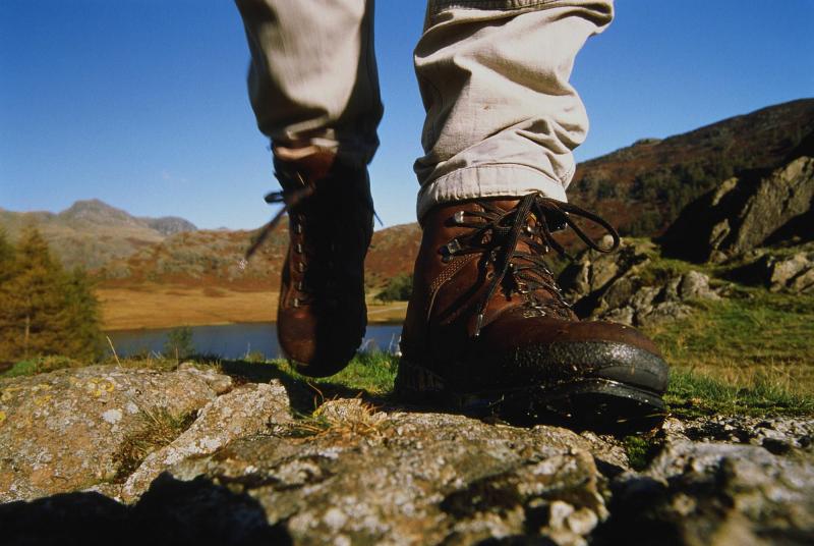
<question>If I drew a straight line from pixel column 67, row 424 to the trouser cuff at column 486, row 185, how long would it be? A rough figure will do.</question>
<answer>around 0.48 m</answer>
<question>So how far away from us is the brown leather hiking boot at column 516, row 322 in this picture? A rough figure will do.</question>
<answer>around 0.54 m</answer>
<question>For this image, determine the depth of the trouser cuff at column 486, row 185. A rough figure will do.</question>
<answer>around 0.57 m</answer>
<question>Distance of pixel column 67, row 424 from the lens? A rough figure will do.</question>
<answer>around 0.59 m</answer>
